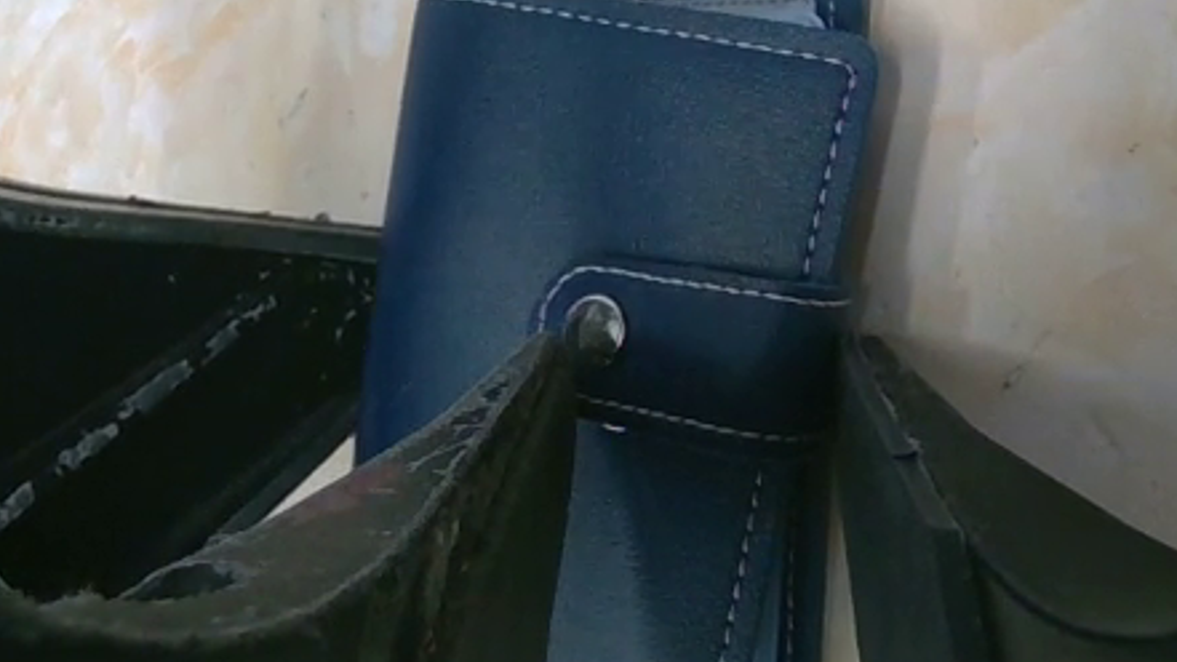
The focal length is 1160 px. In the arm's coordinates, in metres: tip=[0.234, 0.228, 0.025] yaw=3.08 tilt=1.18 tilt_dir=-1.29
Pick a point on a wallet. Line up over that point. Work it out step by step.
Wallet: at (633, 110)
Where the gripper would land: (709, 356)
Gap right in the image: about -0.009 m
Gap up in the image: about 0.033 m
Image right, in the arm's axes = (cos(yaw), sin(yaw)) = (cos(3.08), sin(3.08)) = (-0.998, 0.062)
Image up, in the arm's axes = (-sin(yaw), cos(yaw)) = (-0.062, -0.998)
Move = gap right * image right + gap up * image up = -0.009 * (-0.998, 0.062) + 0.033 * (-0.062, -0.998) = (0.007, -0.033) m
Goal = tip + move = (0.234, 0.228) + (0.007, -0.033) = (0.241, 0.195) m
Distance to move = sqrt(0.007^2 + (-0.033)^2) = 0.034 m
Lined up before the move (within 0.02 m)? 0.034 >= 0.02, so no
